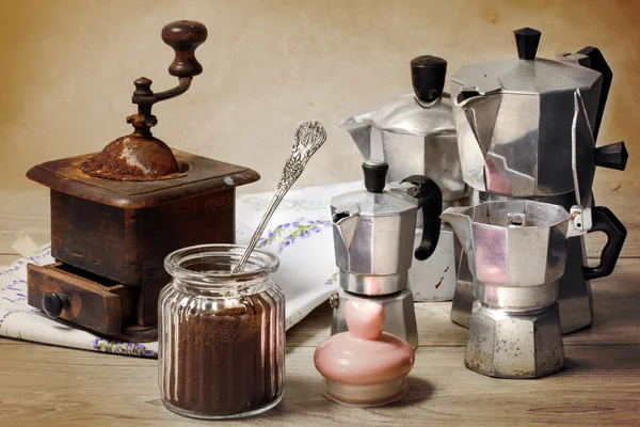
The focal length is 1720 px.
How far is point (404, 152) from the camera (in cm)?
136.0
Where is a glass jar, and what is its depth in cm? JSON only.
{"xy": [220, 334], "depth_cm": 114.8}
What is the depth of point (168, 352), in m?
1.17
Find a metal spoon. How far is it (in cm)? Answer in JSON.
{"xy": [288, 176], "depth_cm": 120.3}
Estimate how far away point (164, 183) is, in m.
1.27
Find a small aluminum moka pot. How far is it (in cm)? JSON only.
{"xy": [420, 154], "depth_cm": 135.3}
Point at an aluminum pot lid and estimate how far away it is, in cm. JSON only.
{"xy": [525, 72], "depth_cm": 126.0}
